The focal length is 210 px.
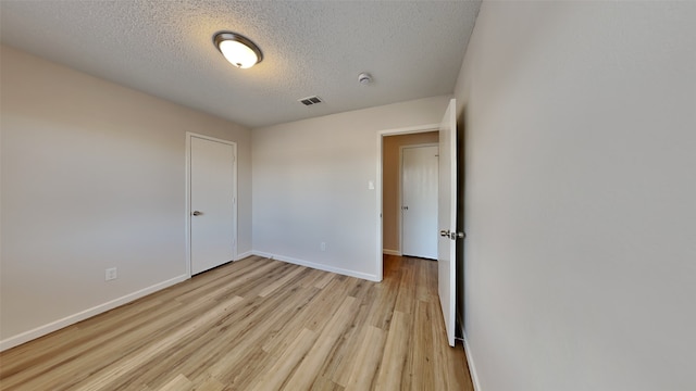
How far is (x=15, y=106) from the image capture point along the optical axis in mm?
1560

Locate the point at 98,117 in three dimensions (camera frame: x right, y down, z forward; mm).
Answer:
(-2359, -735, 1950)

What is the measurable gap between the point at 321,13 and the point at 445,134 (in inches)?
50.8

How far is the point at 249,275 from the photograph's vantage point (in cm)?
277

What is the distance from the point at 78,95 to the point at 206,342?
2434 millimetres

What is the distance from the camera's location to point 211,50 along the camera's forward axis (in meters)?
1.57

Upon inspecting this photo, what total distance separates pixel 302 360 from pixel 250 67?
2.35 metres

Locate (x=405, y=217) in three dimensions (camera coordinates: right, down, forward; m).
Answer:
(1.00, 0.39, 3.61)

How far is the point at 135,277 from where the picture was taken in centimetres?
219

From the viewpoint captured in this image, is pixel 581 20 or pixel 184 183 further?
pixel 184 183

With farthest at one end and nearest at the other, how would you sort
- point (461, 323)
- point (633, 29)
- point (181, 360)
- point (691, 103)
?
point (461, 323), point (181, 360), point (633, 29), point (691, 103)

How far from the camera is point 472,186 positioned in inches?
55.4

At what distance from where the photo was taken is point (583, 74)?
45 cm

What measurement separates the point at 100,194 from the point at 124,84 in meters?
1.12

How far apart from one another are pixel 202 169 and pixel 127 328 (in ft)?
5.95

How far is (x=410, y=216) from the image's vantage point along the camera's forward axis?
357 cm

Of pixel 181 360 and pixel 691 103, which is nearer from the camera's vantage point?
pixel 691 103

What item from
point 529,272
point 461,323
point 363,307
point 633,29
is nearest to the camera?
point 633,29

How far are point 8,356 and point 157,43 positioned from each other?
2477 millimetres

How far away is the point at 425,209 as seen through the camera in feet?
11.3

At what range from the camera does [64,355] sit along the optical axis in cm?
148

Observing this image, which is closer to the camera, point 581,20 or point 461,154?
point 581,20

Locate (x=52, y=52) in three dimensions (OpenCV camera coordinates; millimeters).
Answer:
(-2297, -1113, 1605)
